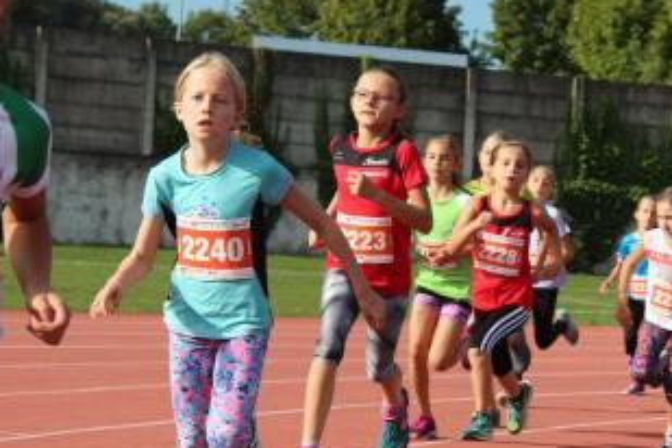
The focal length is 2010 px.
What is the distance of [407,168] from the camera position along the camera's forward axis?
999 cm

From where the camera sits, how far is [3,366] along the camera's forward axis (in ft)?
51.9

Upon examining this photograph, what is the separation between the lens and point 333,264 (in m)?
10.3

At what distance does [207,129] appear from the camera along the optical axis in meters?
7.40

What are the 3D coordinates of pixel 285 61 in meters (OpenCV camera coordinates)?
(-1.12, -3.64, 45.12)

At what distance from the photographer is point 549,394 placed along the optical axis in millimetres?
16802

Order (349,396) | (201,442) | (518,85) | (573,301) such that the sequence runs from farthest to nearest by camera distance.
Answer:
1. (518,85)
2. (573,301)
3. (349,396)
4. (201,442)

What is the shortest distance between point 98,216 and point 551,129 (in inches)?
450

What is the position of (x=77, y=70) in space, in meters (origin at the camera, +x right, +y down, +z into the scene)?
(-5.49, -3.25, 42.67)

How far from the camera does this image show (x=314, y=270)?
3705 centimetres

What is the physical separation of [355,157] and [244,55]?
34318 millimetres

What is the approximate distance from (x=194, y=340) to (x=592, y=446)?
20.0 ft

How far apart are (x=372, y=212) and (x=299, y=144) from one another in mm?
35345

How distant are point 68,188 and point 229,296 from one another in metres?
35.6

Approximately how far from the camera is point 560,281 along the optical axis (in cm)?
1737

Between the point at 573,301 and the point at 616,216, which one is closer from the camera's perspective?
the point at 573,301

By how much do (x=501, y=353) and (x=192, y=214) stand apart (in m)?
4.94

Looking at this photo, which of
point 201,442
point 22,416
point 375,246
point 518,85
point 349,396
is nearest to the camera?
point 201,442

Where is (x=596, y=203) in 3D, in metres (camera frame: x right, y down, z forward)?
(6.23, -0.49, 47.94)

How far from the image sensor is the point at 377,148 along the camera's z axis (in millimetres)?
10072

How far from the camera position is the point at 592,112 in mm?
48030

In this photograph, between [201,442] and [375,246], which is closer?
[201,442]
